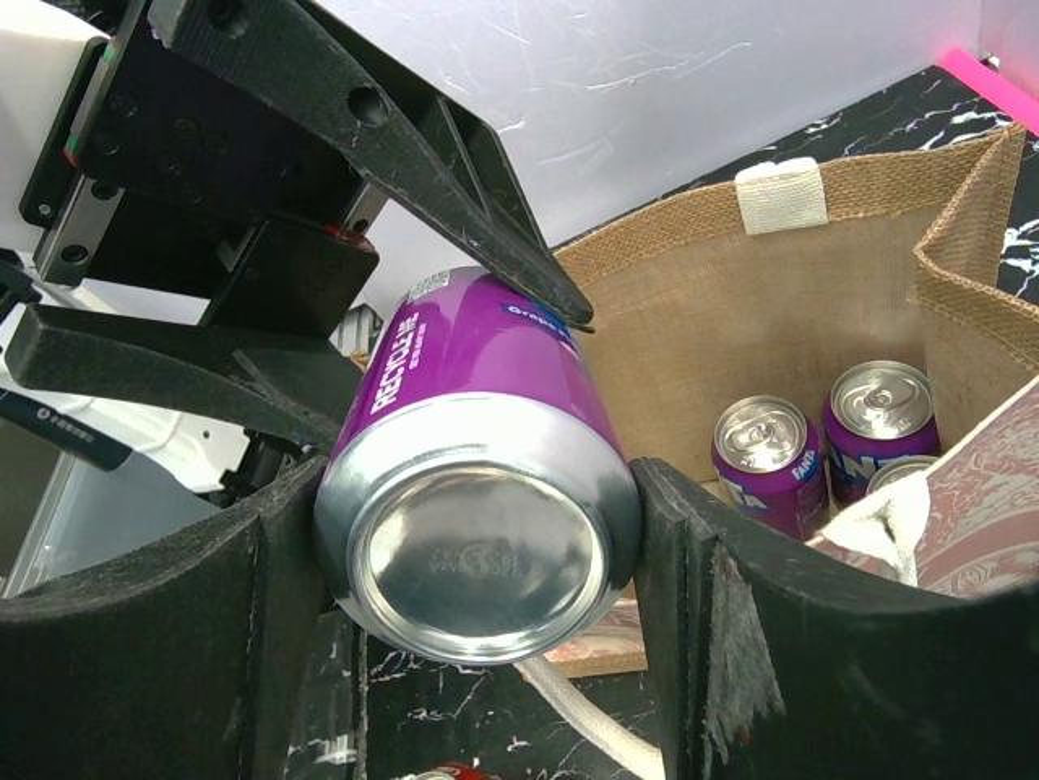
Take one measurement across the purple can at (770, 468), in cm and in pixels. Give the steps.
Real size ~ 5.9 cm
Opposite edges: (720, 475), (822, 461)
Apparent size = sqrt((822 - 720)**2 + (475 - 461)**2) = 103 px
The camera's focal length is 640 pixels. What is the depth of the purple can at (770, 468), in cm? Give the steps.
Distance from the camera = focal length * real size / apparent size = 640 * 5.9 / 103 = 36.7 cm
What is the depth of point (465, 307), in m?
0.156
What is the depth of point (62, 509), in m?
0.879
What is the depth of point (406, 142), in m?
0.155
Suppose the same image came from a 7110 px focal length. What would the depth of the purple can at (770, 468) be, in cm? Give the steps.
Distance from the camera = focal length * real size / apparent size = 7110 * 5.9 / 103 = 407.3 cm
